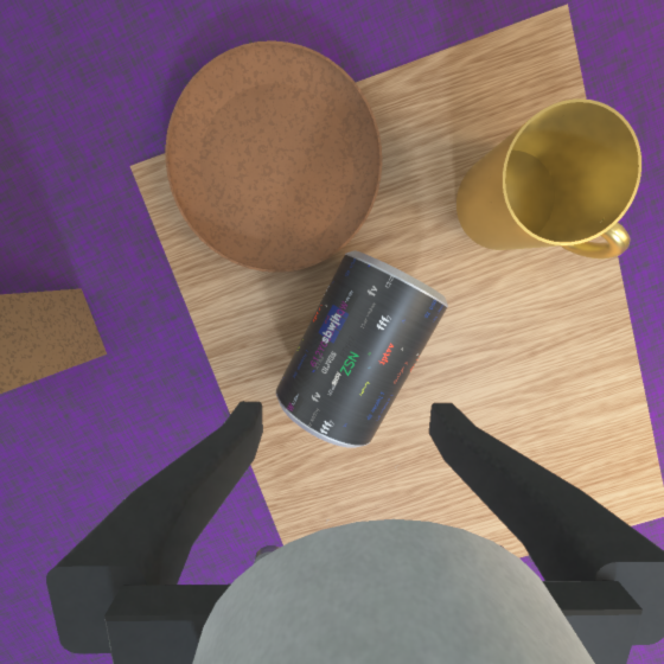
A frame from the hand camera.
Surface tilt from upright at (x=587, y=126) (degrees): 1 degree
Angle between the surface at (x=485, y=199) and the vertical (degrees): 1 degree
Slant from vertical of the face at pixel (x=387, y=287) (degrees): 77 degrees
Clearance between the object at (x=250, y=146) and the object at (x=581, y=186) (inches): 2 in
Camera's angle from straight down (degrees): 10 degrees
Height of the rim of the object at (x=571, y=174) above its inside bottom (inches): 3 in
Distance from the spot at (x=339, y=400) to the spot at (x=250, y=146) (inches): 7 in
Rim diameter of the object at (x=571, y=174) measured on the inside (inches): 3 in
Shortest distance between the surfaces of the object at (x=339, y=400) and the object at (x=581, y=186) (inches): 2 in
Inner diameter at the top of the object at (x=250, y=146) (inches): 6 in
